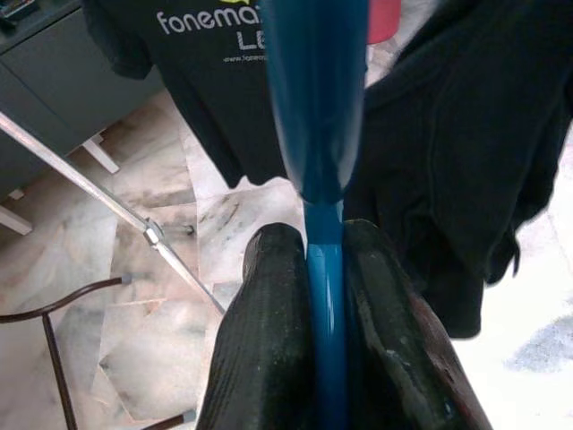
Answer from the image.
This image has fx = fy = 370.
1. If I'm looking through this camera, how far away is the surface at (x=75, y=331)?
roughly 1079 mm
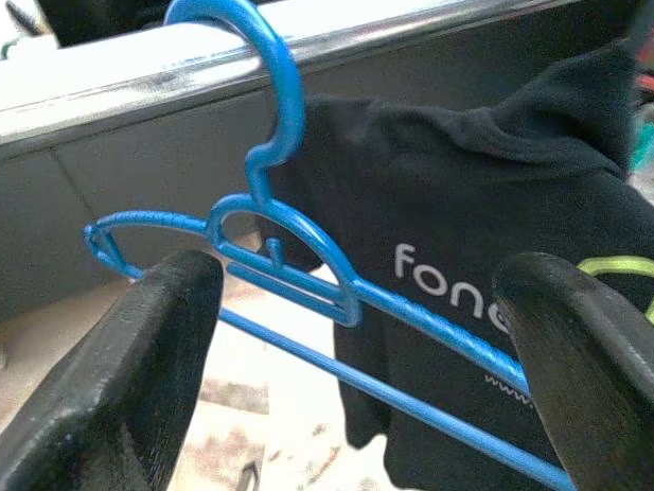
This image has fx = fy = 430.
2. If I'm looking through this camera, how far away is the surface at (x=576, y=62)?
roughly 181 mm
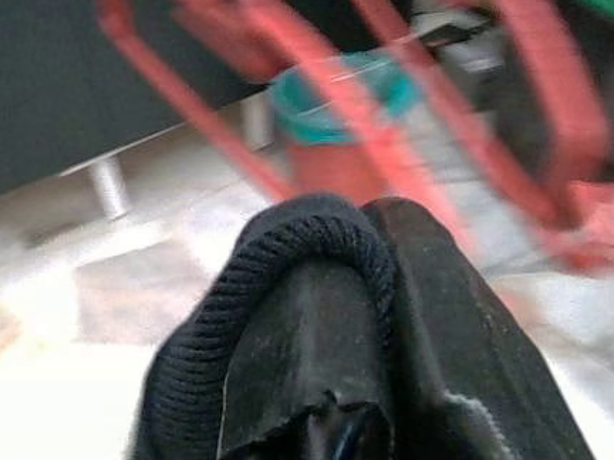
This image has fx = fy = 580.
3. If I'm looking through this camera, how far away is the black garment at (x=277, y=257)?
roughly 69 mm
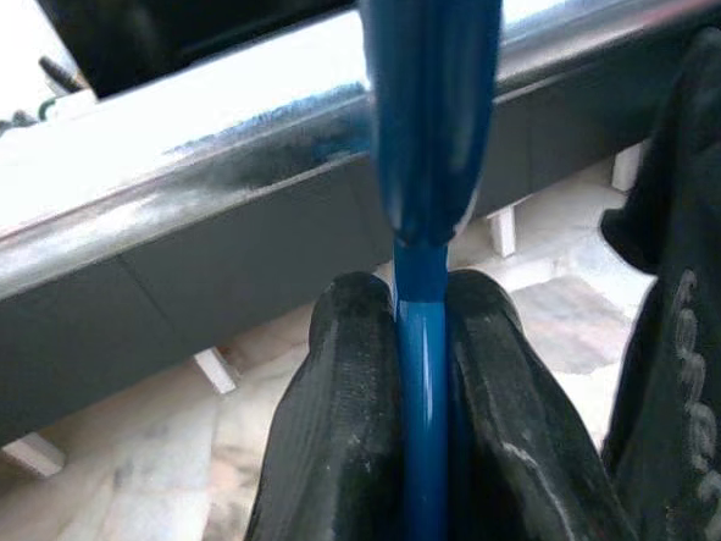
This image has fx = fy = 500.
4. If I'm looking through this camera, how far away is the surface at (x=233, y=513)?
roughly 919 mm
